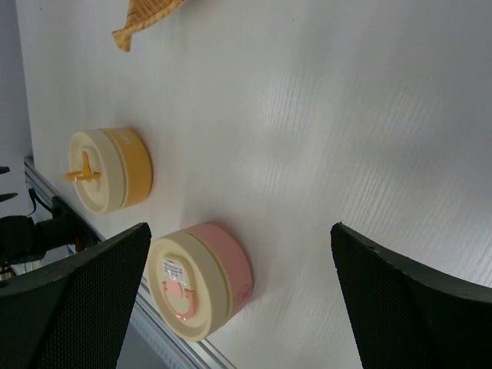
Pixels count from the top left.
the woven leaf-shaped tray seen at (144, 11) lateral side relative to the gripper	left
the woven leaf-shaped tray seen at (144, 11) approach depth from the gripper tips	25.2 centimeters
